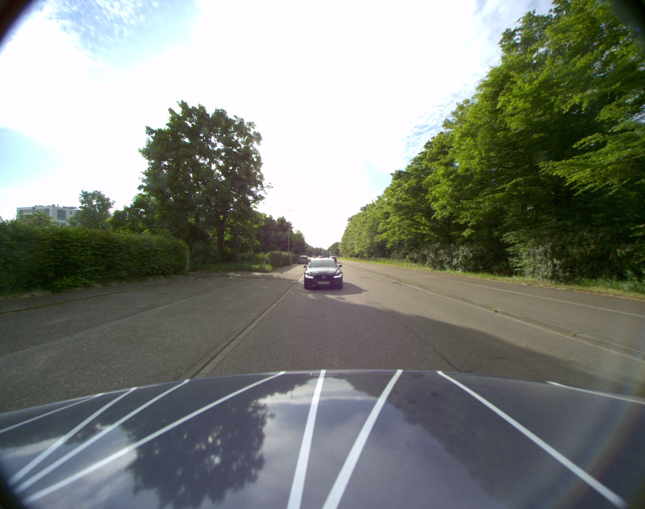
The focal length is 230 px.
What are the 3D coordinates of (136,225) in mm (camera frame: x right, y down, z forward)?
(-17119, -2929, 20711)

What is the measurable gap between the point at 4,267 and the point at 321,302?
367 inches

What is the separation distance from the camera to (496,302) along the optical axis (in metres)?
8.69

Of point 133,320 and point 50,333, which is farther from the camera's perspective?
point 133,320

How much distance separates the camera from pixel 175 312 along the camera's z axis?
6391 mm

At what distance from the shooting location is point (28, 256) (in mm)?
6851

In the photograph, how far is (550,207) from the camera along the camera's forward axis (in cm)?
1122

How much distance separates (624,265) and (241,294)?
46.3 ft

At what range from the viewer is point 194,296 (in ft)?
28.6

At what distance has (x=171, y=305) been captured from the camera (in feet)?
23.8

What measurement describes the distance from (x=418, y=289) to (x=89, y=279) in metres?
14.7

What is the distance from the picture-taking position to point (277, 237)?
6300 centimetres

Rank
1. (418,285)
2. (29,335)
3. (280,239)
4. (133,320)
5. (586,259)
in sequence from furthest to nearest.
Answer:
(280,239) → (418,285) → (586,259) → (133,320) → (29,335)

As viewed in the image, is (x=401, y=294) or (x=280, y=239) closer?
(x=401, y=294)

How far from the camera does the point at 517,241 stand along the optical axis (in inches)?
468

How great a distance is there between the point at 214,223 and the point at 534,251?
1939 centimetres

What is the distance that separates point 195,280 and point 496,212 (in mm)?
16995

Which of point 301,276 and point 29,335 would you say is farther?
point 301,276

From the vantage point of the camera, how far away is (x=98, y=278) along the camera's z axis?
8.85 meters

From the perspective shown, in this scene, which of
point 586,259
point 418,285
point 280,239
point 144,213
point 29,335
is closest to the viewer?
point 29,335

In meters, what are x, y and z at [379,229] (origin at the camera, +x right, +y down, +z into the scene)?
(10.03, -4.88, 40.52)

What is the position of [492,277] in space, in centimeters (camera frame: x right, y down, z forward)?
(1142, 139, 1536)

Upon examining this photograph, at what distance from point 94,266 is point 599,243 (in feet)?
65.7
